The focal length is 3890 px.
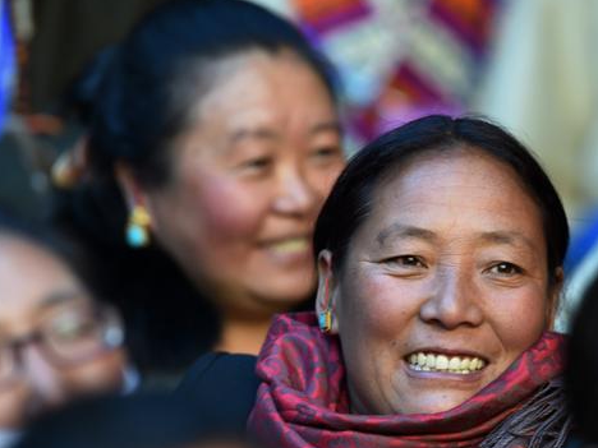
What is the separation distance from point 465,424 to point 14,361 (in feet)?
2.96

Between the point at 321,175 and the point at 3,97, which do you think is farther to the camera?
the point at 3,97

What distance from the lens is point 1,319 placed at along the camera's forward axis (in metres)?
6.55

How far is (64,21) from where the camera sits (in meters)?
9.92

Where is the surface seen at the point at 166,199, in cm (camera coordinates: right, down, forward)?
(-28, -5, 814)

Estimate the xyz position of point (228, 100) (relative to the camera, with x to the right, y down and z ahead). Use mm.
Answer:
(-146, -255, 8022)

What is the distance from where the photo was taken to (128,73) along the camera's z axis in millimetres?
8301

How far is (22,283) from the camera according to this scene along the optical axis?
263 inches

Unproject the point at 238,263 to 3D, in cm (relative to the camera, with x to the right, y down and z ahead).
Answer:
(-13, 8, 805)

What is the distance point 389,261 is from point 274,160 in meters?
1.72

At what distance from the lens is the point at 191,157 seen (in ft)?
26.5

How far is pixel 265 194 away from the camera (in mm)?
7957

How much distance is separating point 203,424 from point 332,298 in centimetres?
209

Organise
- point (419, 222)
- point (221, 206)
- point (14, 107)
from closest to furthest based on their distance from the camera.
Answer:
point (419, 222)
point (221, 206)
point (14, 107)

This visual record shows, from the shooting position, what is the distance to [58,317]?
6.61m

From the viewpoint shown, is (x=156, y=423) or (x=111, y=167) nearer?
(x=156, y=423)

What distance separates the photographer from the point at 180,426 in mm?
4374

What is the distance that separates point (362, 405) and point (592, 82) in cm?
529

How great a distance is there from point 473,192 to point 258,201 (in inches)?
66.9

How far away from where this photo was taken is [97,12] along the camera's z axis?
32.7 feet

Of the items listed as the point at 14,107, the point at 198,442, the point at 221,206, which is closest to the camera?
the point at 198,442

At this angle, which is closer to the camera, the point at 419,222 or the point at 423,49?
the point at 419,222

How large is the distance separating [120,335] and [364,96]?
14.5 feet
